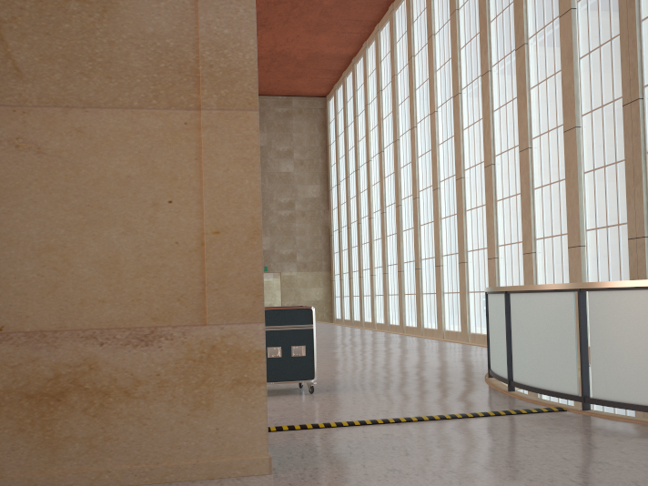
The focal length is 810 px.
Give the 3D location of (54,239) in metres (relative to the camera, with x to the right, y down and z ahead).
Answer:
(-2.47, -0.02, 7.58)

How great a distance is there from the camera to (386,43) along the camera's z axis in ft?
149

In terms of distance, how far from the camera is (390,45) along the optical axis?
43984 millimetres

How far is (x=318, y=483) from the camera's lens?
7214 millimetres

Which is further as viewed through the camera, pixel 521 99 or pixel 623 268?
pixel 521 99

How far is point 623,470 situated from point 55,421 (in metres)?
5.22

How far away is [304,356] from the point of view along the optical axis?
46.1 feet

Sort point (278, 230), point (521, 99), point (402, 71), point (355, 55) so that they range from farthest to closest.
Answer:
point (278, 230) > point (355, 55) > point (402, 71) > point (521, 99)

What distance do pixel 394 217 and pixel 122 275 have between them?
1463 inches

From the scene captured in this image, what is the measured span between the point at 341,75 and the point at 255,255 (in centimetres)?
5104

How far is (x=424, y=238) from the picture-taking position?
38.8 m

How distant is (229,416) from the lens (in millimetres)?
7703

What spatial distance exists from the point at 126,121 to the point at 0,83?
1.14 meters

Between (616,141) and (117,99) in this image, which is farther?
(616,141)

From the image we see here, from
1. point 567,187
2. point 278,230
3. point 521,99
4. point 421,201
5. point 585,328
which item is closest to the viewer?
point 585,328

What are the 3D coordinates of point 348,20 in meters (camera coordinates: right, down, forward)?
(1.40, -12.60, 46.23)

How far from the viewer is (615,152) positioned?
70.2 ft

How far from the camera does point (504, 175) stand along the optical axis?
2901cm

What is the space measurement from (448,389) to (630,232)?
30.4 ft

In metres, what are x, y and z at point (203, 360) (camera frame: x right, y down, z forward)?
(-1.14, 1.12, 7.70)

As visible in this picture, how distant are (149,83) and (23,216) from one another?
1.70m

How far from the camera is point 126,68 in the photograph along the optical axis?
780 centimetres

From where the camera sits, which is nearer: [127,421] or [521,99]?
[127,421]
